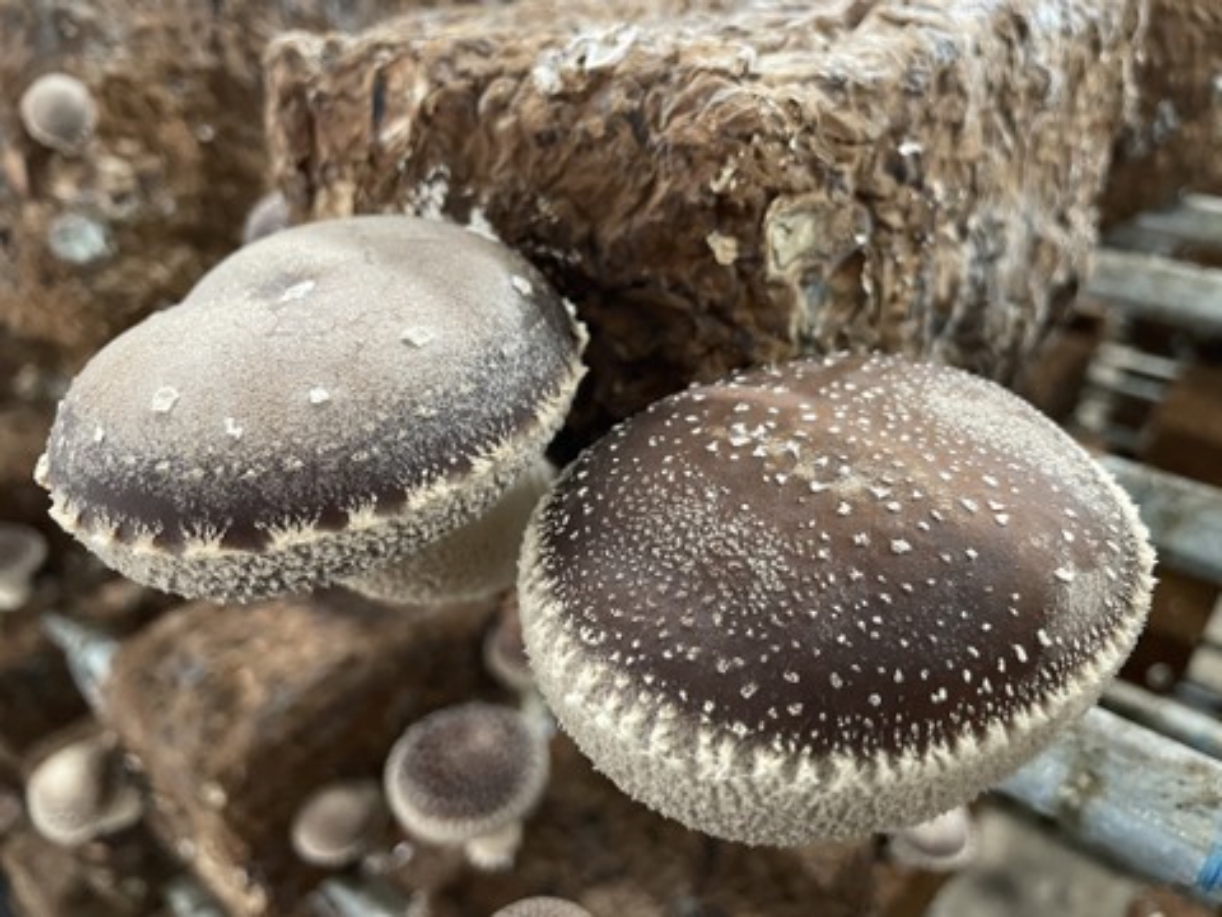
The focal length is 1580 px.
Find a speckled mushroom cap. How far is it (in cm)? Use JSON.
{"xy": [826, 597], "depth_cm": 20.6}
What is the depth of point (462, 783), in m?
0.296
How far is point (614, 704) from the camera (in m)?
0.207
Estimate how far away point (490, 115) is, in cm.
26.0
